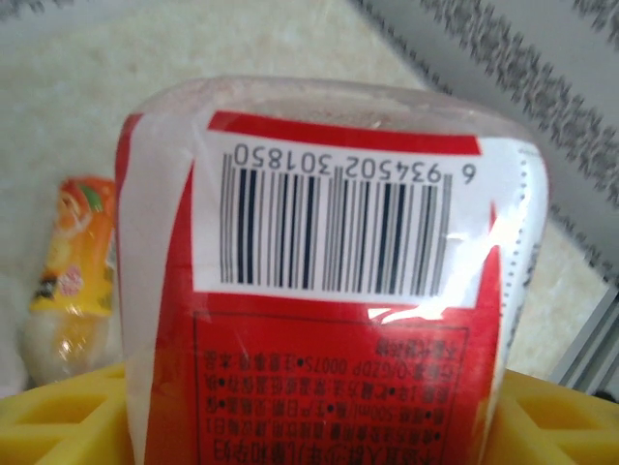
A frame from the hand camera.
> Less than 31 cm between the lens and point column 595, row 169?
no
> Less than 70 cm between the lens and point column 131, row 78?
yes
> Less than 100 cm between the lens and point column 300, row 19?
yes
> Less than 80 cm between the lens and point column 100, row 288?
yes
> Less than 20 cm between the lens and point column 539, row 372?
no
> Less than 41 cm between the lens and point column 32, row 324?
yes
